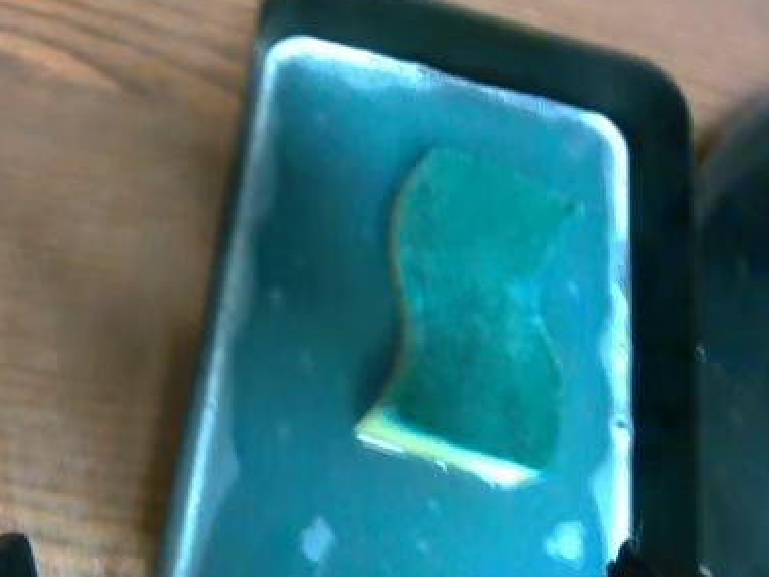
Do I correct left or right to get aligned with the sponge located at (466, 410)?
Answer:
Right.
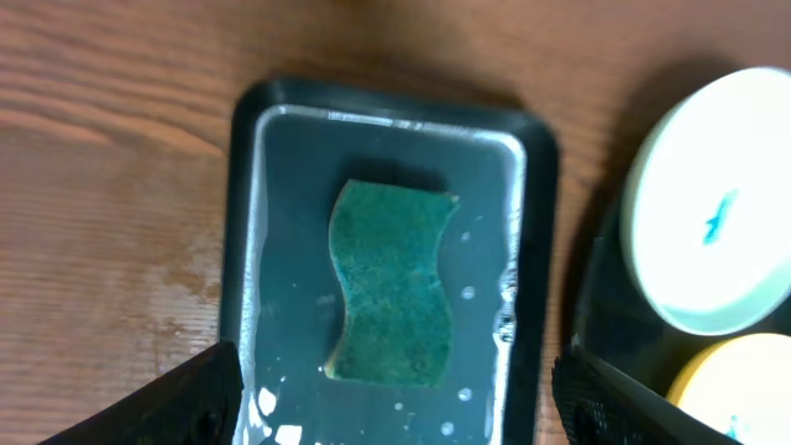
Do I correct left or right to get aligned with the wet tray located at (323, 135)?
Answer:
Left.
